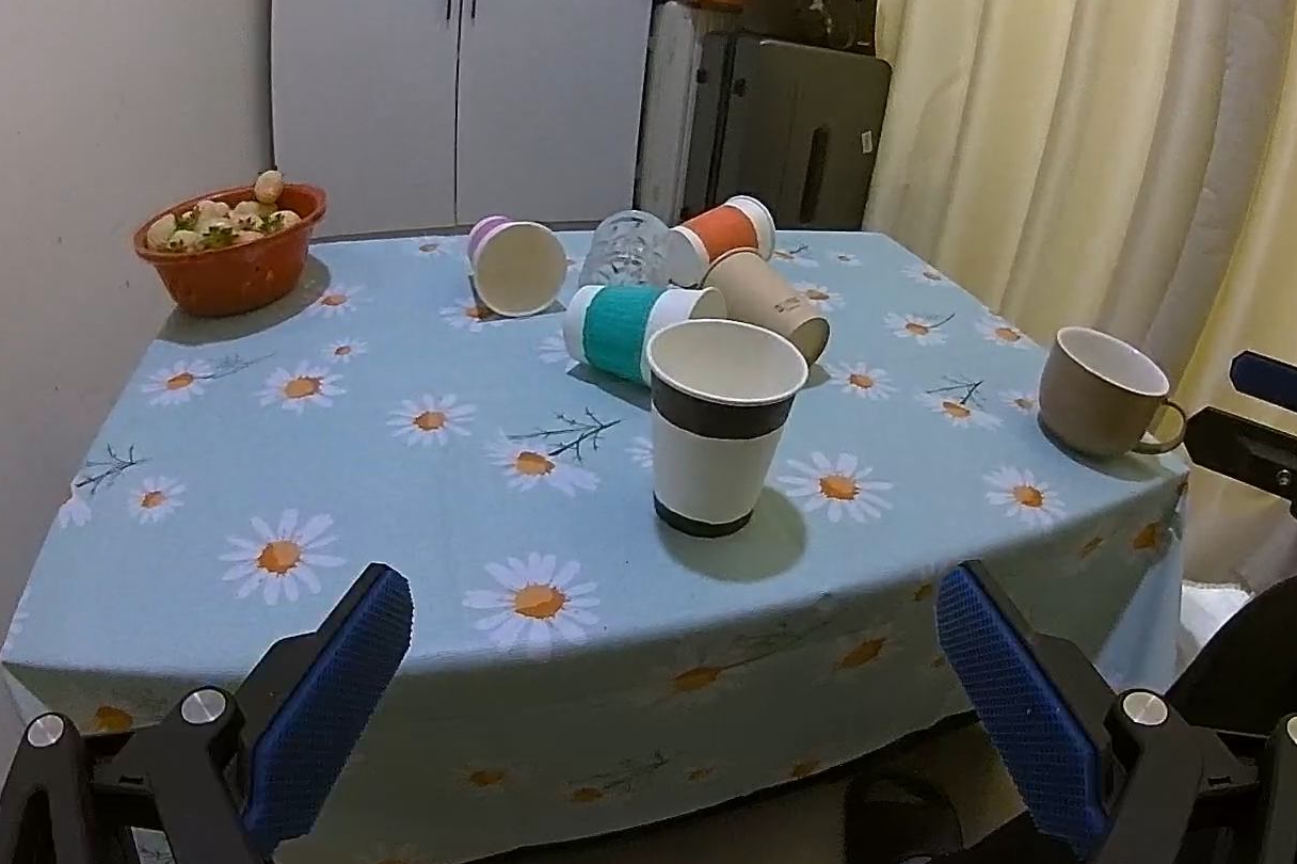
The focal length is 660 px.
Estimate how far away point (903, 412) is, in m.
0.450
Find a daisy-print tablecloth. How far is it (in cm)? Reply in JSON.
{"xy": [420, 483], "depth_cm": 33.3}
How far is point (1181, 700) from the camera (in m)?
0.236
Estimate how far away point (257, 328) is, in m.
0.447
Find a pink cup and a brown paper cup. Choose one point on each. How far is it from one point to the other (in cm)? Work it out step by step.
Pink cup: at (516, 267), depth ≈ 49.1 cm
Brown paper cup: at (770, 304), depth ≈ 45.4 cm
Offset across the image ≈ 19.1 cm
Depth offset = 49.1 − 45.4 = 3.7 cm
Distance = √(offset across the image² + depth offset²) = √(19.1² + 3.7²) = 19.5 cm
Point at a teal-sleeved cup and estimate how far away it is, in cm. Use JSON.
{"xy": [628, 331], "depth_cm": 40.6}
